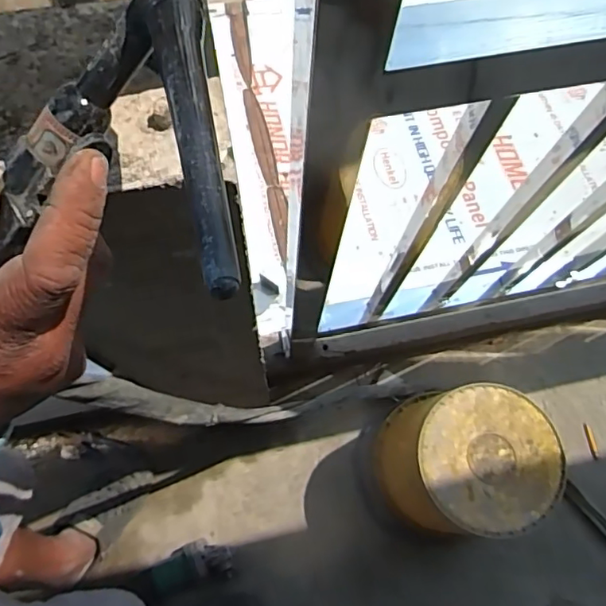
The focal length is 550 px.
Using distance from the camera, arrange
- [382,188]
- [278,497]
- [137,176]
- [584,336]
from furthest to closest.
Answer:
[382,188] → [584,336] → [278,497] → [137,176]

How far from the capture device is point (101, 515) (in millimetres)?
1046

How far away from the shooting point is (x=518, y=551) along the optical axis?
1.09m

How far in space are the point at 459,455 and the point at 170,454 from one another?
0.60 meters

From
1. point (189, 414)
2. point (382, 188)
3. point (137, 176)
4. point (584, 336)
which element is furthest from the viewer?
point (382, 188)

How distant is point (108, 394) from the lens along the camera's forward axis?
42.8cm

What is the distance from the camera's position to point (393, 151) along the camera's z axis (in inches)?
59.17

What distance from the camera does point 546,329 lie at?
1269 mm

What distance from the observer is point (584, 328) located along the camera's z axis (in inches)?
50.20

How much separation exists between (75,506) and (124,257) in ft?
2.97

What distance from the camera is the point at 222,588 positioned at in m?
1.03

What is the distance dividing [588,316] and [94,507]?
114.3 centimetres

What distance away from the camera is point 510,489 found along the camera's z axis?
0.87m

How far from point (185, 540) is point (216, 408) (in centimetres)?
58.9

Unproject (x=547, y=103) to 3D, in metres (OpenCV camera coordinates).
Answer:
(0.679, -0.553, 1.523)

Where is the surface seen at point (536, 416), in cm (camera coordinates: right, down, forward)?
(38.9, 18.9, 91.4)

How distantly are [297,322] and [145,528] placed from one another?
0.52m

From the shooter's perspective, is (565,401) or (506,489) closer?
(506,489)

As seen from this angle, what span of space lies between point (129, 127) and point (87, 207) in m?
0.10

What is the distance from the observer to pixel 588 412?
1.23 meters

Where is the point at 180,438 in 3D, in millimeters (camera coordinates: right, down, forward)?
(-263, 291, 1176)

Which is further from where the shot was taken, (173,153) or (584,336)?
(584,336)

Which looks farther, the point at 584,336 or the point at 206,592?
the point at 584,336
